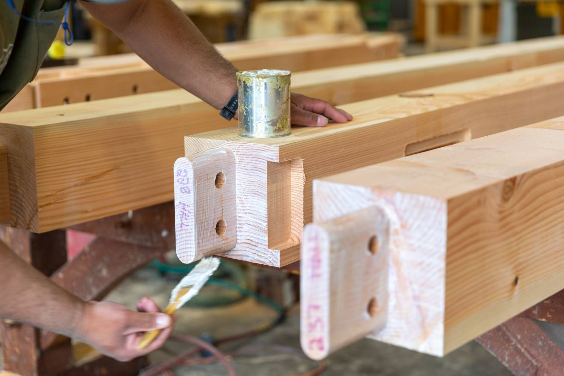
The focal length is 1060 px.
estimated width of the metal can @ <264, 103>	0.09 meters
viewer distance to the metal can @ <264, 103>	1.86 meters
